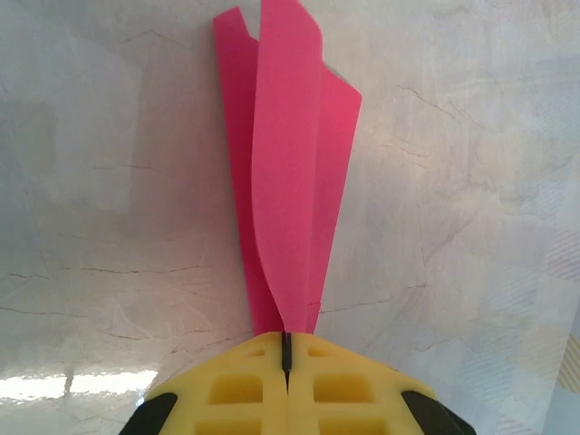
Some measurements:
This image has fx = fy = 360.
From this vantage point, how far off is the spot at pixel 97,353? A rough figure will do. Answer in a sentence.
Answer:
The z-distance from the camera to the spot at pixel 97,353 is 12 cm.
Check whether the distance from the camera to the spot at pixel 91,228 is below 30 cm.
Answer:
Yes.
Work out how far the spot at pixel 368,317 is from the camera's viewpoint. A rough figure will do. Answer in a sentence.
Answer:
From where the picture was taken, the spot at pixel 368,317 is about 21 cm away.
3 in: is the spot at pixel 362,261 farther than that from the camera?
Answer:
Yes.
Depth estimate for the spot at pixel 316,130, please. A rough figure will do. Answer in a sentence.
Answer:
From where the picture was taken, the spot at pixel 316,130 is about 11 cm away.
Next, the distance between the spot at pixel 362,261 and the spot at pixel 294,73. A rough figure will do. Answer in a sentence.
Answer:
The spot at pixel 362,261 and the spot at pixel 294,73 sit about 12 cm from each other.
